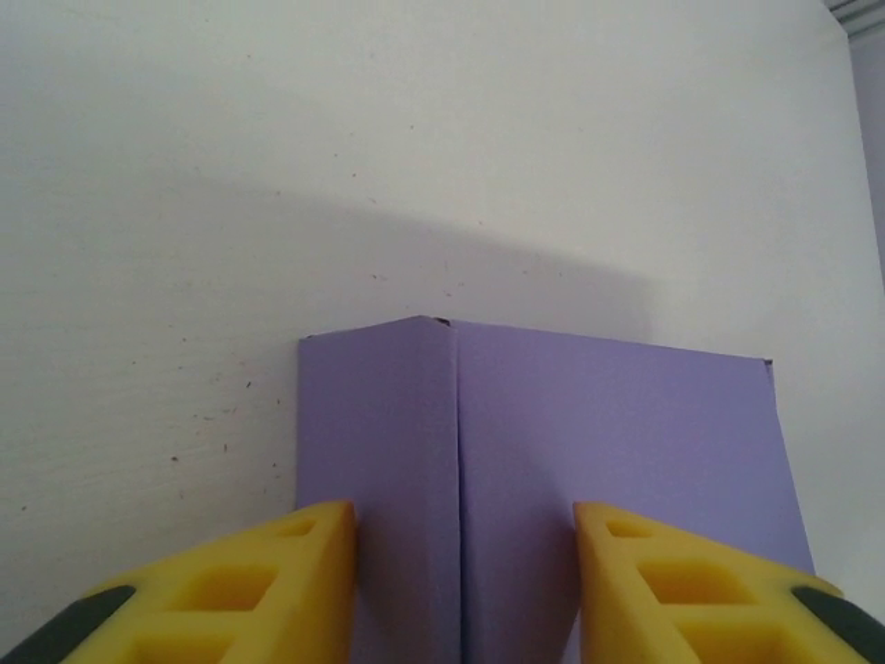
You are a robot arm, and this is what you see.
### State the up/down offset of the box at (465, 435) from the gripper's pointing line in the gripper's frame.
Options: up 2.2 centimeters | down 2.2 centimeters
up 2.2 centimeters

### For the box, what's the left/right correction for the gripper?
right 0.2 centimeters

